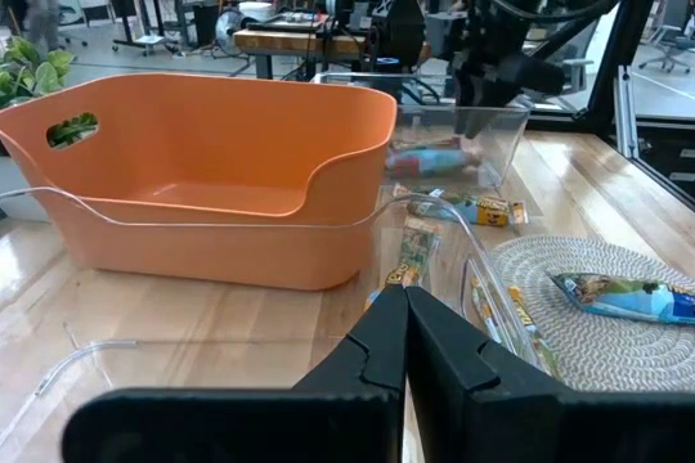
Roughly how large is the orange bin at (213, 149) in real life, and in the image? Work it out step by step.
Actual size ≈ 25.7 cm
Edge pixels: (19, 166), (377, 191)
Size in pixels = √((377 - 19)² + (191 - 166)²) = 359 px
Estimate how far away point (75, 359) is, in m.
0.255
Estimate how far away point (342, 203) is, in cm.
27.5
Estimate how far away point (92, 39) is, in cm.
414.2
